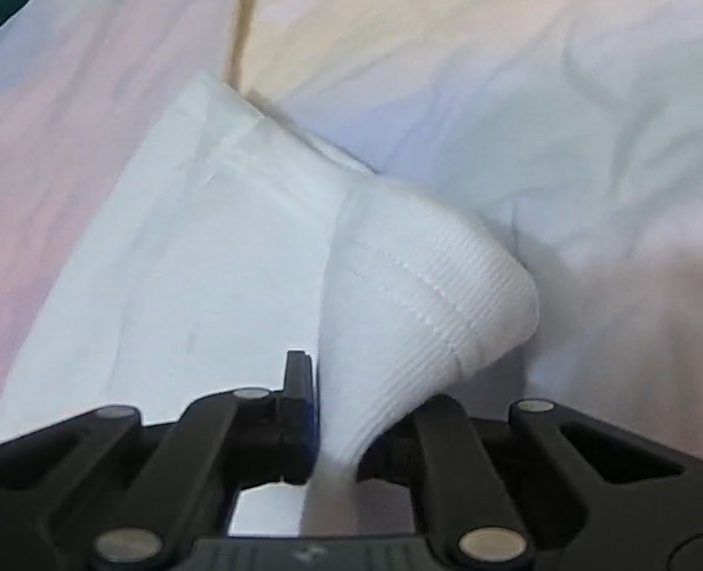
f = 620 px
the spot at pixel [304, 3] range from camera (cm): 29.6
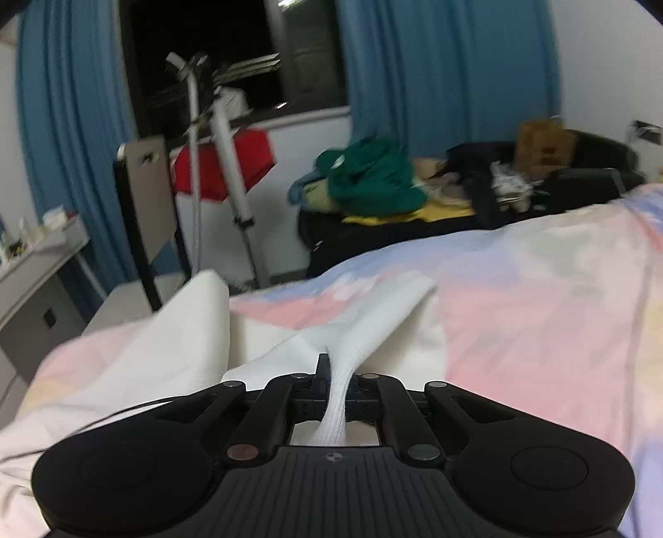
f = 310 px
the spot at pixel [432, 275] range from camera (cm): 36.8
